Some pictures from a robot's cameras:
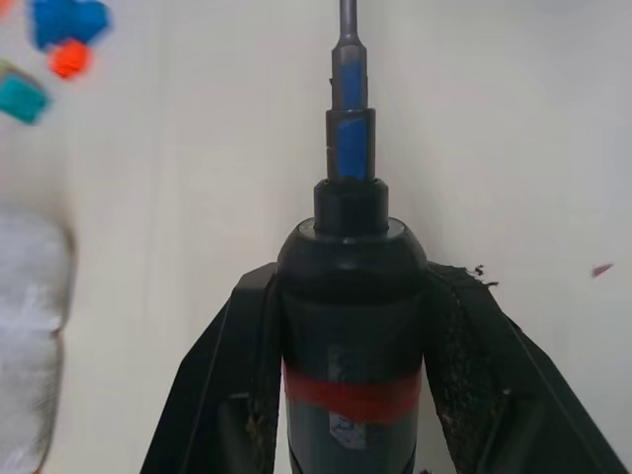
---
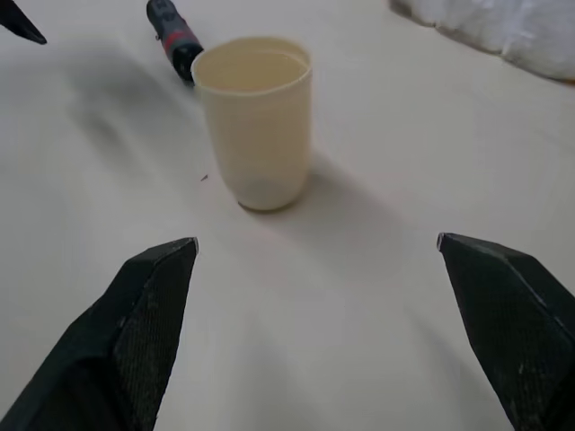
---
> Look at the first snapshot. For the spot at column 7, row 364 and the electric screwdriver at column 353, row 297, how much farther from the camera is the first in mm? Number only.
148
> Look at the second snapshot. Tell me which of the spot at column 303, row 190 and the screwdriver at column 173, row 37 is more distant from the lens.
screwdriver at column 173, row 37
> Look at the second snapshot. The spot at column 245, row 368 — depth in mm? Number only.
157
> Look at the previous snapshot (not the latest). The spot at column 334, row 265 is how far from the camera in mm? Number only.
76
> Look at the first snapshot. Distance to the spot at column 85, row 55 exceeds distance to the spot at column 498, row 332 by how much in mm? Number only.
279
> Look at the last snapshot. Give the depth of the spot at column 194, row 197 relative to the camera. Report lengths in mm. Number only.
233
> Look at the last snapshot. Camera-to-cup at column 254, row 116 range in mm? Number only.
171
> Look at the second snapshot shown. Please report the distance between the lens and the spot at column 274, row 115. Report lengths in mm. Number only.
174
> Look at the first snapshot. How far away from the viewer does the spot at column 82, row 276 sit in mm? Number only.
270
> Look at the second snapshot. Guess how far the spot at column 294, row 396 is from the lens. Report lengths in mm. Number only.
148
